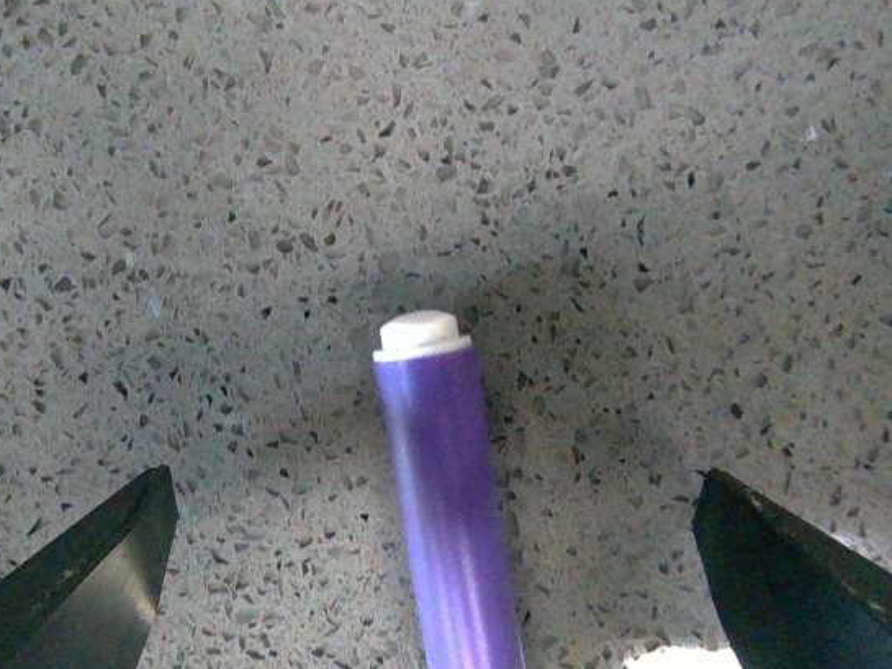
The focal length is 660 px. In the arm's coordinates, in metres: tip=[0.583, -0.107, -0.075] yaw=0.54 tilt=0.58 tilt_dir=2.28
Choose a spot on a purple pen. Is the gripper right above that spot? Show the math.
Purple pen: at (450, 529)
Going straight down, the gripper lands at: (427, 495)
Offset right in the picture ≈ 0.003 m
Offset up in the picture ≈ -0.004 m
Picture right, in the arm's axes = (cos(yaw), sin(yaw)) = (cos(0.54), sin(0.54)) = (0.858, 0.514)
Picture up, in the arm's axes = (-sin(yaw), cos(yaw)) = (-0.514, 0.858)
Move = offset right × picture right + offset up × picture up = 0.003 × (0.858, 0.514) + (-0.004) × (-0.514, 0.858) = (0.005, -0.002) m
Target = tip + move = (0.583, -0.107) + (0.005, -0.002) = (0.588, -0.109) m
Length of the move = √(0.005² + (-0.002)²) = 0.005 m
Lined up (within 0.02 m)? 0.005 < 0.02, so yes
